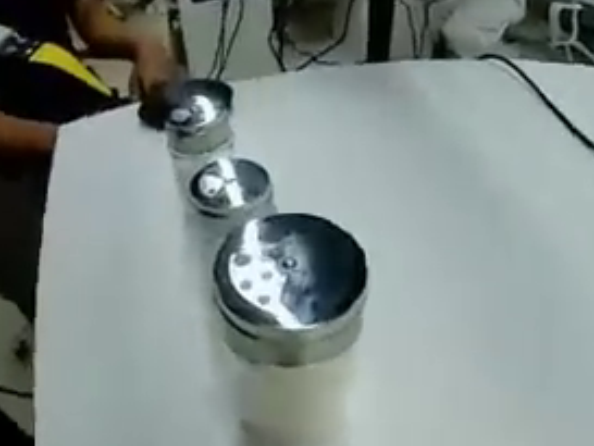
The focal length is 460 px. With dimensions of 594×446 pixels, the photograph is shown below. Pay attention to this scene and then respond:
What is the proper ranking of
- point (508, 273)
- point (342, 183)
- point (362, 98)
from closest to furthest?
point (508, 273) < point (342, 183) < point (362, 98)

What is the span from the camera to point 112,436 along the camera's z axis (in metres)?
0.22

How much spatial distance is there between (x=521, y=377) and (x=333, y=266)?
177 millimetres

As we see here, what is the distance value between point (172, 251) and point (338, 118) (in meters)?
0.23

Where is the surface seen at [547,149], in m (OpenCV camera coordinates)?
(0.267, -0.091, 0.441)

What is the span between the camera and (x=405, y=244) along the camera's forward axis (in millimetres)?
330

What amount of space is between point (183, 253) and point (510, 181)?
293mm

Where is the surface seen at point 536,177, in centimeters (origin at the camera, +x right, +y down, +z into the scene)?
(22.9, -5.3, 40.1)

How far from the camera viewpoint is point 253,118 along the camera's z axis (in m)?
0.46

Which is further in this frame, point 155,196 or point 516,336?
point 155,196

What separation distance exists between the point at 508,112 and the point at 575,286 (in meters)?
0.26

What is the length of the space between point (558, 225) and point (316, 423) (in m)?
0.27

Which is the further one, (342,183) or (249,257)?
(342,183)

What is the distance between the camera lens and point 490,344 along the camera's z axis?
0.877 ft

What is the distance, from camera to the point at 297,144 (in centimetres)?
42.3

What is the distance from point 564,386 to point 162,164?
0.37 meters

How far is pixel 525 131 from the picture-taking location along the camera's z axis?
18.17 inches

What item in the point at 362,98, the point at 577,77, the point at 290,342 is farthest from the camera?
the point at 577,77

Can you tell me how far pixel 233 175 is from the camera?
0.26 metres

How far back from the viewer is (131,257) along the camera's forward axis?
32.3 centimetres

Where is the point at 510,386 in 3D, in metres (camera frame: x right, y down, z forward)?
(0.132, 0.095, 0.245)

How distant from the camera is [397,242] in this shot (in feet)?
1.09
